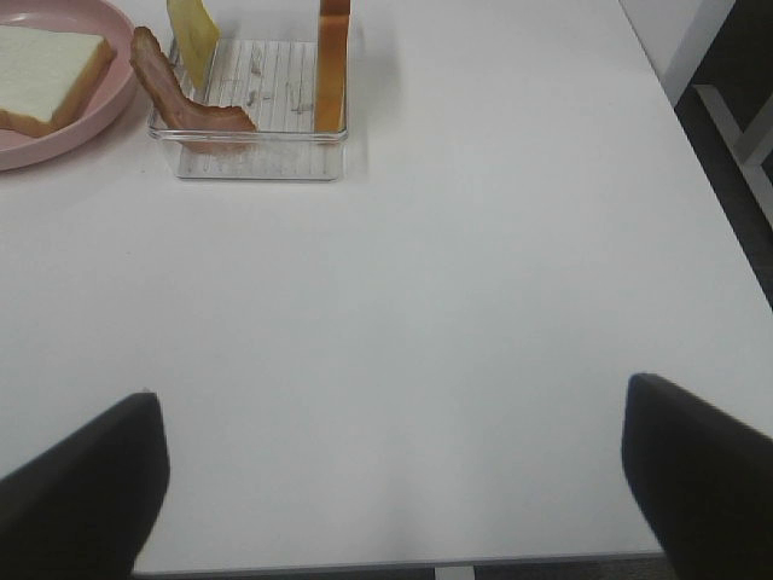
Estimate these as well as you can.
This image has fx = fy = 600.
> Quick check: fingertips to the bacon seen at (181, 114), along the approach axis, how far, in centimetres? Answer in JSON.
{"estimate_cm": 34.3}
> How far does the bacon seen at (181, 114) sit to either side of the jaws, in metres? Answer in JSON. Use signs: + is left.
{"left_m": 0.138}
